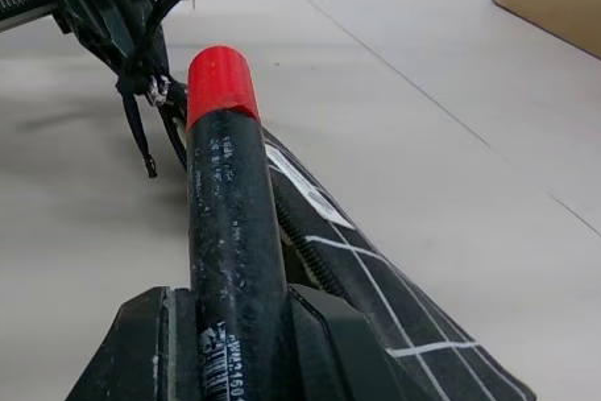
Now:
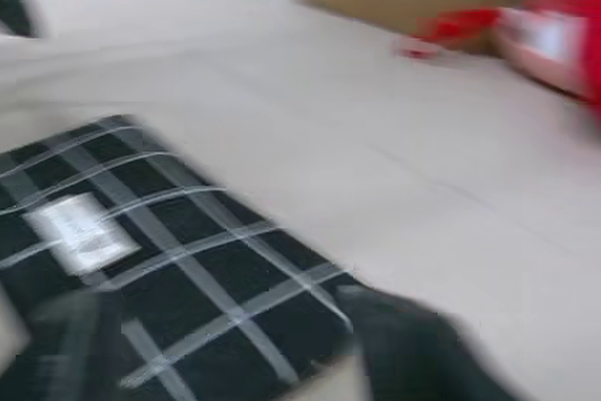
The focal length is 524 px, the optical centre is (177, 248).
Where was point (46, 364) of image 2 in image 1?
on the gripper
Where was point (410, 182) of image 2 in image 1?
out of view
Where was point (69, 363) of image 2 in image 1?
on the gripper
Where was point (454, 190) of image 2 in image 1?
out of view
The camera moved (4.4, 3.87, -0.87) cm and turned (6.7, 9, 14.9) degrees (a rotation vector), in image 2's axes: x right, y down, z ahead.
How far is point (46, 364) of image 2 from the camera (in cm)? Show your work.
Match in image 1: it moves with the camera, so can't triangulate
Estimated depth ~ 6.9 cm
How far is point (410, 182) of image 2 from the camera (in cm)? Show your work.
Match in image 1: out of view, so can't triangulate
Estimated depth ~ 28.3 cm
